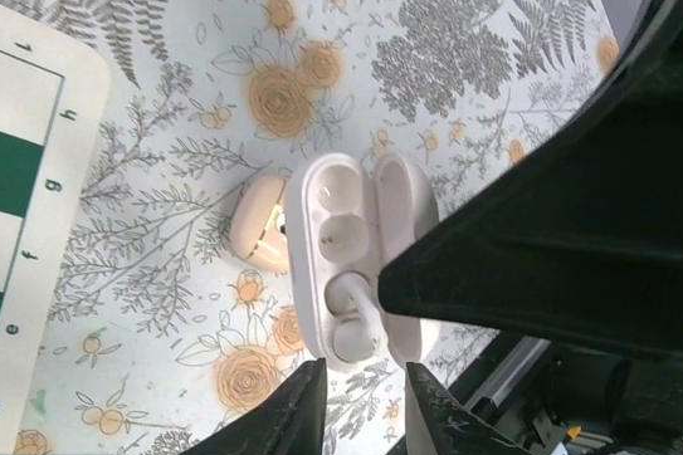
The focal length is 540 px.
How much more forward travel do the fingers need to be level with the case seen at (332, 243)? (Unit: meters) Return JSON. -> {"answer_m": 0.036}
